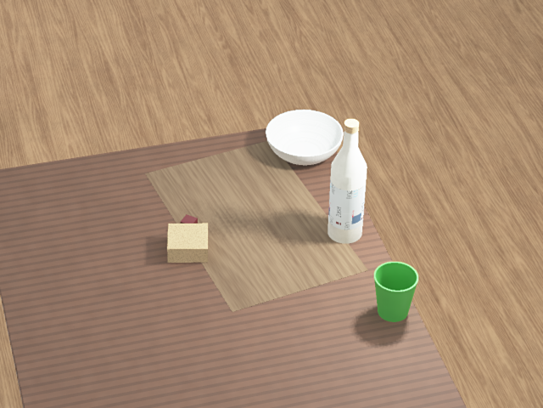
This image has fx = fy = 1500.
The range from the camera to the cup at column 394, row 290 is 3.13 m.
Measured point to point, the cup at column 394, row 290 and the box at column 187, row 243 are 0.46 m apart.
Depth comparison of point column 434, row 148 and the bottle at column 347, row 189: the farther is point column 434, row 148.
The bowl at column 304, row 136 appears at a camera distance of 3.57 m.
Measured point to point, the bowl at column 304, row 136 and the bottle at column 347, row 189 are 0.41 m apart.
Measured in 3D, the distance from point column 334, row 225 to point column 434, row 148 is 1.64 m.
